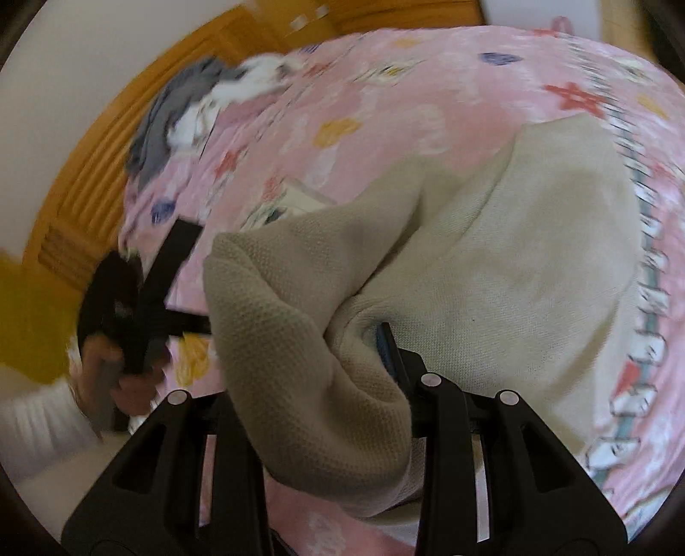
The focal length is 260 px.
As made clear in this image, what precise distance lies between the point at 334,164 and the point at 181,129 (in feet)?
2.344

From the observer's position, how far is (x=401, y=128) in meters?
0.453

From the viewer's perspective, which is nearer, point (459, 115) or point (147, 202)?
point (459, 115)

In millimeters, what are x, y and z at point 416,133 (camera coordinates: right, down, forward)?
(142, -254, 429)

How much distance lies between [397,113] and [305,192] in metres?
0.261

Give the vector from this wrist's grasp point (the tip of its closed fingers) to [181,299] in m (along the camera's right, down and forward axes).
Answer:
(-0.353, 0.027, 0.384)

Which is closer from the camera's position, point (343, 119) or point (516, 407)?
point (516, 407)

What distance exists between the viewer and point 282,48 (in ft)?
3.864

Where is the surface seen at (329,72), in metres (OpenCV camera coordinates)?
(-0.036, -0.697, 0.741)

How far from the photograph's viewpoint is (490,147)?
0.345 meters

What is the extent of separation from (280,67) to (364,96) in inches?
27.32

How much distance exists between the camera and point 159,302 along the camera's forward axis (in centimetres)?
20.1

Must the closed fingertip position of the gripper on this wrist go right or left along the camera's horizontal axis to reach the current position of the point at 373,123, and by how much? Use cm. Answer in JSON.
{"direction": "right", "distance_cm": 7.0}

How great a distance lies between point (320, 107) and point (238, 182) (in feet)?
0.998

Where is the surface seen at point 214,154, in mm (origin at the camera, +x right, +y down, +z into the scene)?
(-434, -404, 782)

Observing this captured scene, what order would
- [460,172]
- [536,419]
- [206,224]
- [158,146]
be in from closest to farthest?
[536,419]
[460,172]
[206,224]
[158,146]

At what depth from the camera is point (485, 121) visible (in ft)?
1.218

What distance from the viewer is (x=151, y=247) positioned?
0.699m

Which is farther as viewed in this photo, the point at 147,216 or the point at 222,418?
the point at 147,216

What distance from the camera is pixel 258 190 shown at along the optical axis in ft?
1.841

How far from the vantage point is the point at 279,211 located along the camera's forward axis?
0.492m

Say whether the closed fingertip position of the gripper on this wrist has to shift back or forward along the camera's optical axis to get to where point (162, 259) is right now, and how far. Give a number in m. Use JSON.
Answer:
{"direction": "forward", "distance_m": 0.083}

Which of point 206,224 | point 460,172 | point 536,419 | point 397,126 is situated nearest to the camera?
point 536,419

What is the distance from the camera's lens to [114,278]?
0.547 m

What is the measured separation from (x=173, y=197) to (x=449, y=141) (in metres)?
0.857

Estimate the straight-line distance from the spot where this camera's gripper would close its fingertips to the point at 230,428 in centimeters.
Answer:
7.6

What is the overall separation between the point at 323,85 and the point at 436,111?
45.7 cm
